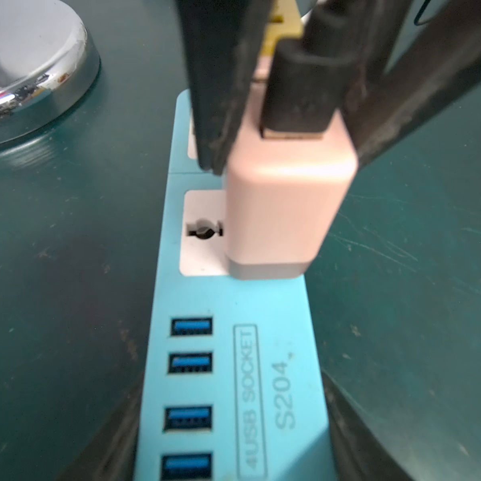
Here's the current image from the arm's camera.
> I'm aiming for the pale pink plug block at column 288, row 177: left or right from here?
Right, judging by the image.
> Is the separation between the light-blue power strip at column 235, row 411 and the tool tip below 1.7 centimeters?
no
